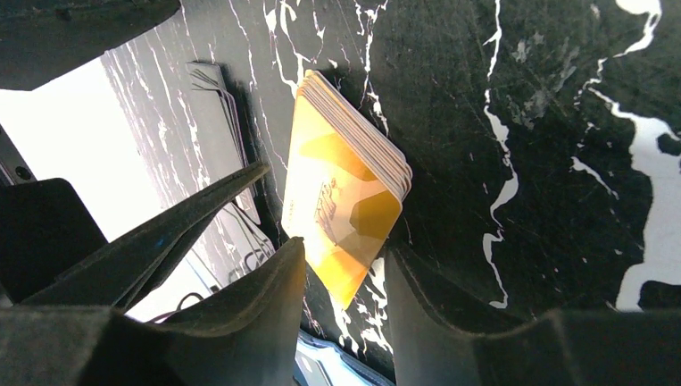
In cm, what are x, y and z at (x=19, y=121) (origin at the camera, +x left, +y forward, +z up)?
(45.9, 55.8, 10.3)

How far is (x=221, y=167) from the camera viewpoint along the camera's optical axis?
0.876 feet

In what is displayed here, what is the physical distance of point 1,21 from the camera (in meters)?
0.11

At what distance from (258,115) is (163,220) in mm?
92

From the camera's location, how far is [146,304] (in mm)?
782

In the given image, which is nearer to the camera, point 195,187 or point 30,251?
point 30,251

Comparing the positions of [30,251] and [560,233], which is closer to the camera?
[560,233]

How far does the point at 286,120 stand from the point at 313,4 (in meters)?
0.06

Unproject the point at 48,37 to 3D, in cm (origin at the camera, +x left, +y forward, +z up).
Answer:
(9.6, 12.8, 5.1)

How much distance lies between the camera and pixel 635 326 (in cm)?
3.2

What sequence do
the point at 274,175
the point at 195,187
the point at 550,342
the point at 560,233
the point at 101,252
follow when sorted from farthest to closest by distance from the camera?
the point at 195,187
the point at 274,175
the point at 101,252
the point at 560,233
the point at 550,342

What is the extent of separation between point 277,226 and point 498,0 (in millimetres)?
196

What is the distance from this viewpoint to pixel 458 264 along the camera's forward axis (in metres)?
0.12

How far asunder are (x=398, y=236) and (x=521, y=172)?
62 millimetres

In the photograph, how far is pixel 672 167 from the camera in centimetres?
6.8

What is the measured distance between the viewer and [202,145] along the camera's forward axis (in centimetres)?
31.7

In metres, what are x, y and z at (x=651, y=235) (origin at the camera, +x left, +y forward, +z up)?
(-0.062, 0.075, -0.008)

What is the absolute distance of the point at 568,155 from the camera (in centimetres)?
8.2

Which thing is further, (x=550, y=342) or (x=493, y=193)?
(x=493, y=193)

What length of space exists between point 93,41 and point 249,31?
0.202ft

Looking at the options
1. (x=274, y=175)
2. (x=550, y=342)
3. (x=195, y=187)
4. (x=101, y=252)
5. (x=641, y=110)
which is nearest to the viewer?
(x=550, y=342)

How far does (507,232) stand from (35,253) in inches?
6.09

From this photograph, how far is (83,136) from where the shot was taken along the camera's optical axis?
2.019 feet
